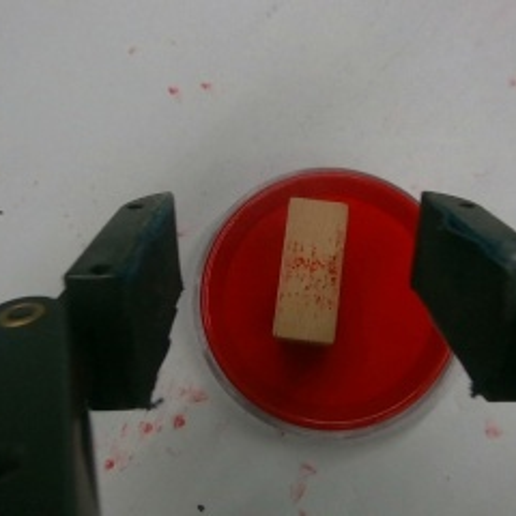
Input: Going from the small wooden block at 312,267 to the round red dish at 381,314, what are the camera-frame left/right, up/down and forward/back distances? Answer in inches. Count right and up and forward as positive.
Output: (+0.9, -0.6, +0.8)
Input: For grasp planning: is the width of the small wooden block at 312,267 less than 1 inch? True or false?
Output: true
